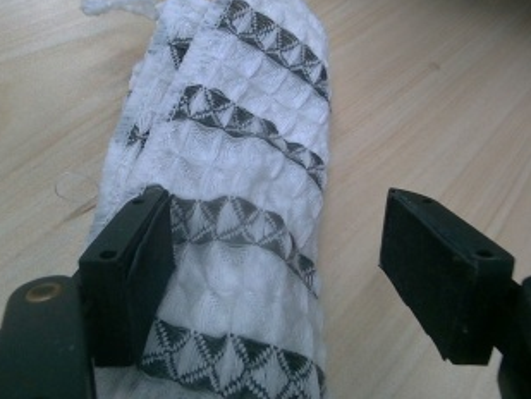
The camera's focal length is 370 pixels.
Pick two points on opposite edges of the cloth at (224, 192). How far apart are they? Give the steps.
Real size: about 7.2 cm
Edges: (101, 191), (322, 194)
Size in the image = sqrt((322 - 101)^2 + (194 - 191)^2) = 221 px
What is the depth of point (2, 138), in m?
0.14
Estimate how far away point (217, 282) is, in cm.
9.6
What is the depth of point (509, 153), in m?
0.18
